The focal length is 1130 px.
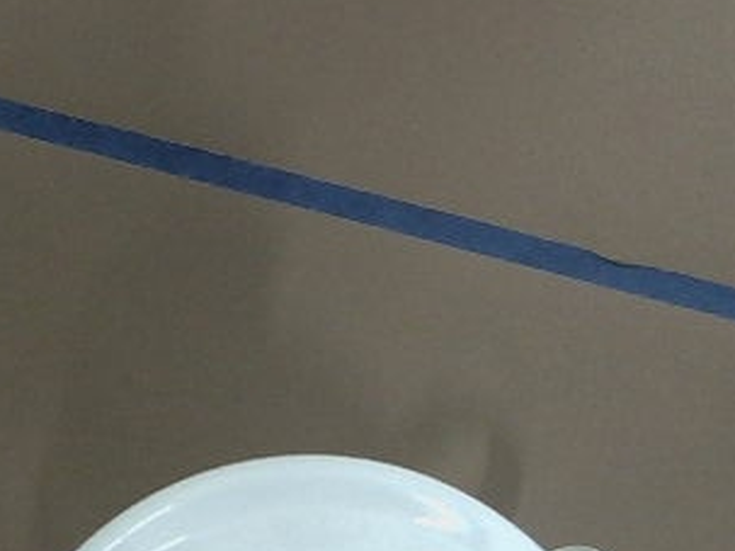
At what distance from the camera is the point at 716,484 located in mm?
350

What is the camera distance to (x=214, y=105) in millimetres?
345

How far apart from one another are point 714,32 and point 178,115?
0.545ft

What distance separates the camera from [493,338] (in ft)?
1.140

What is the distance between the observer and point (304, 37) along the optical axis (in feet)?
1.142

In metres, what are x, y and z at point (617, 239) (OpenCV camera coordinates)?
(0.075, -0.011, 0.351)

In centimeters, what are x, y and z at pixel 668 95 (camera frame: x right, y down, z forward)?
(9.1, -5.5, 35.4)

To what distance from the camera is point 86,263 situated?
34.0cm

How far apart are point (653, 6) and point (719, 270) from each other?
0.083 meters

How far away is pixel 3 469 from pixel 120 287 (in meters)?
0.066

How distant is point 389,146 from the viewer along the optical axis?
34.8 centimetres

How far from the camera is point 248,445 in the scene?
341mm

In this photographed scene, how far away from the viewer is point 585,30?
35.3 cm

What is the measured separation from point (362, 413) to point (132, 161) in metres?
0.105

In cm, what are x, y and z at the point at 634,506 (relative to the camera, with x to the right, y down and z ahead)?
(7.9, 6.9, 34.8)

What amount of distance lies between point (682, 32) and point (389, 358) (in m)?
0.134

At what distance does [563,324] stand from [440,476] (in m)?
0.059

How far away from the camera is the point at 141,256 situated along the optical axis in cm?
34.2
